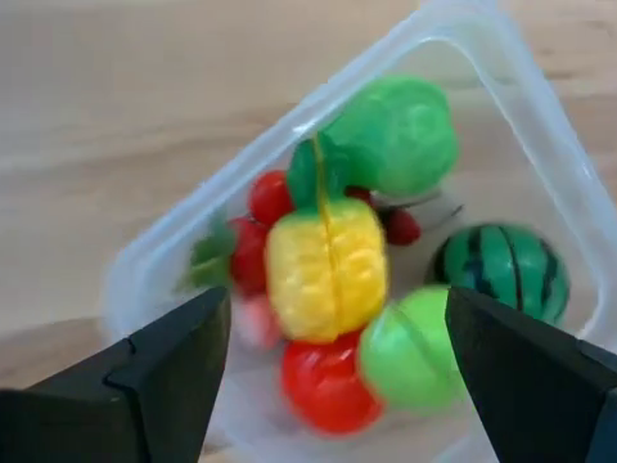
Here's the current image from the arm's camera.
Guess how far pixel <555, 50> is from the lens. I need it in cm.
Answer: 22.2
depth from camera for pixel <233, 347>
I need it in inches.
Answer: 8.5
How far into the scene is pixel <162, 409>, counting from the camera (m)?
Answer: 0.066
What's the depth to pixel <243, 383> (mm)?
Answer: 222
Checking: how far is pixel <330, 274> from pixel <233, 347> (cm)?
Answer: 8.9
